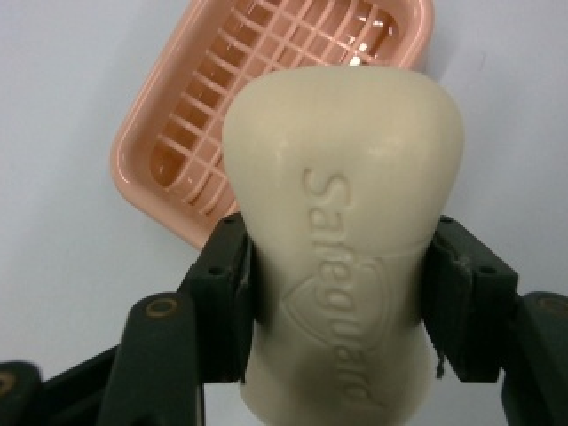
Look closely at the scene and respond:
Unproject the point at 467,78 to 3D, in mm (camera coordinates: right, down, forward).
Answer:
(75, -55, 153)

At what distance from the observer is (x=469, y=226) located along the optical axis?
0.497 ft

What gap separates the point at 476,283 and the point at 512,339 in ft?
0.040

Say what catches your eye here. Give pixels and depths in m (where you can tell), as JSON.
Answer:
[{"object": "cream soap bar", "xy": [345, 220], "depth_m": 0.073}, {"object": "pink soap dish", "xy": [220, 107]}]

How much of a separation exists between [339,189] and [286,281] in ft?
0.075

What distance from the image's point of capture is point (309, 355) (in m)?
0.083

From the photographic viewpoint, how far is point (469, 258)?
0.073 metres

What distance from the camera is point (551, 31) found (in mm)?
147

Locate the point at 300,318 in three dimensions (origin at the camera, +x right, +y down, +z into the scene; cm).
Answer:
(0.4, 2.2, 8.1)

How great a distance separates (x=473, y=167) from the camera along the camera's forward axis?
15.2cm

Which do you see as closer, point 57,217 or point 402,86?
point 402,86

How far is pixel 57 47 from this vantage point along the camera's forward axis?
0.193 m

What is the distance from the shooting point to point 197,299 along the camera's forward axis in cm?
7.2

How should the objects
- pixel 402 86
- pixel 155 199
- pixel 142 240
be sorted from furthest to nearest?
pixel 142 240 > pixel 155 199 > pixel 402 86

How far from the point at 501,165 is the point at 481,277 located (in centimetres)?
10.3

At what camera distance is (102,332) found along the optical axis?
18.3 cm

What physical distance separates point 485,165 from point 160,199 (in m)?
0.129

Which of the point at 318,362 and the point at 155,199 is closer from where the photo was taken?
the point at 318,362
